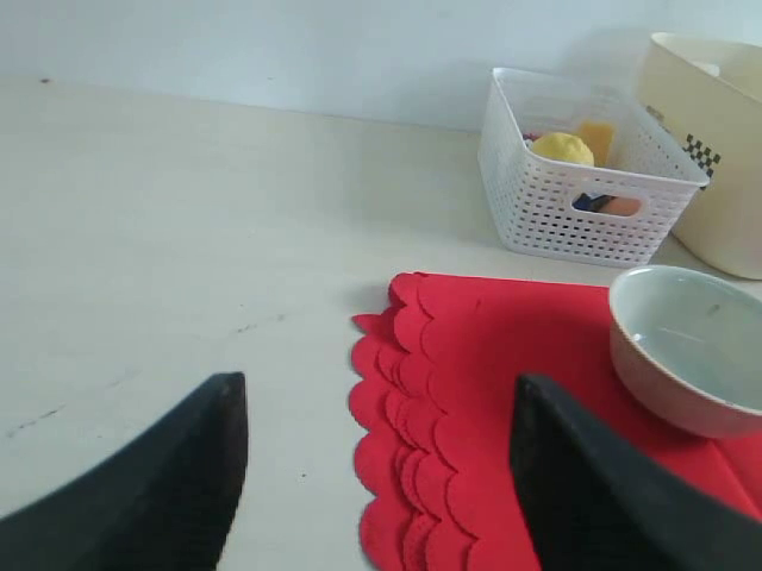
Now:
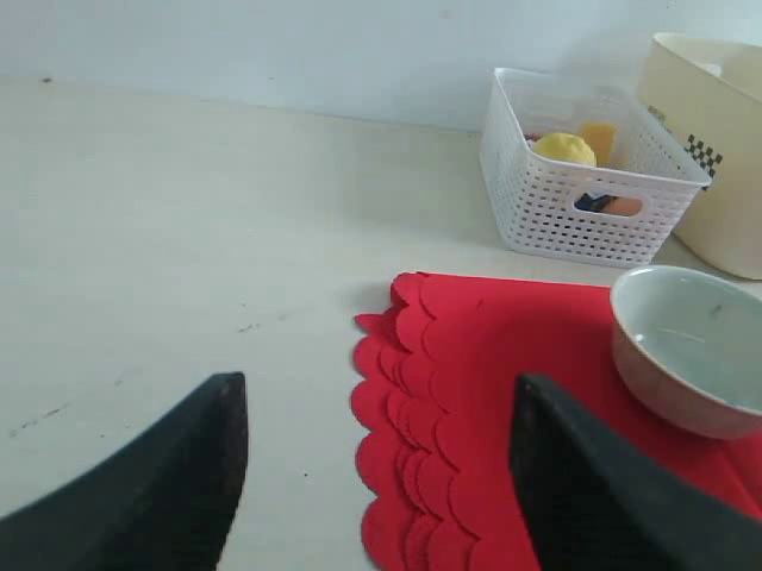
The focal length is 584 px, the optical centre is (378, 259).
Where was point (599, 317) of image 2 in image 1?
[597, 316]
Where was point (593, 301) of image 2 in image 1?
[591, 301]
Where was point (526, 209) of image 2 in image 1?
[524, 209]
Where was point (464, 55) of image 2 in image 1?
[463, 55]
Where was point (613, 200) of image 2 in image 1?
[611, 200]
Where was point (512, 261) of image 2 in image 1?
[511, 261]
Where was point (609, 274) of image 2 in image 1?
[607, 274]
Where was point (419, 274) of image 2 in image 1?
[417, 274]
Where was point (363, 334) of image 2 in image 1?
[361, 335]
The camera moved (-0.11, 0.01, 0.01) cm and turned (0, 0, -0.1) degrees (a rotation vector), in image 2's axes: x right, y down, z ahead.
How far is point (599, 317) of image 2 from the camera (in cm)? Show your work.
Same point in image 1: (597, 316)
Lens distortion: small
Without the rotation = (597, 316) rotated by (0, 0, 0.1) degrees = (597, 316)
Disparity in x = 597 - 599 = -2 px, too small to triangulate
Depth: about 42.0 cm
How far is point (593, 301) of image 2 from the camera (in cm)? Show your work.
Same point in image 1: (591, 301)
Lens distortion: small
Without the rotation = (591, 301) rotated by (0, 0, 0.1) degrees = (591, 301)
Disparity in x = 591 - 593 = -2 px, too small to triangulate
Depth: about 43.1 cm
